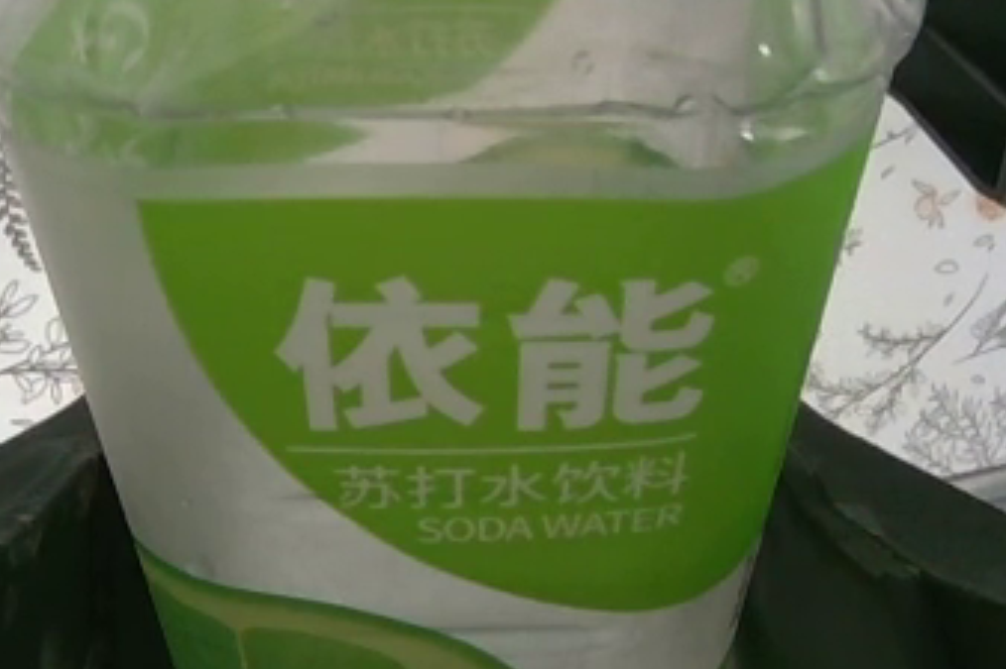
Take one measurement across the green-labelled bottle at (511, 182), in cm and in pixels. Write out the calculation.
Physical size ≈ 5.1 cm
Endpoints: (19, 182), (855, 182)
Apparent size = 855 - 19 = 836 px
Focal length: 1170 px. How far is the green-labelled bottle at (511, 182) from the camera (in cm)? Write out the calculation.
Distance = focal length * physical size / apparent size = 1170 * 5.1 / 836 = 7.1 cm
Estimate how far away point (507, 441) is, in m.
0.075
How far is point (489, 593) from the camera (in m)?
0.084
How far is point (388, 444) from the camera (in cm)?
7.5
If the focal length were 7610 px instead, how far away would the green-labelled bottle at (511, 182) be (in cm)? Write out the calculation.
Distance = focal length * physical size / apparent size = 7610 * 5.1 / 836 = 46.4 cm
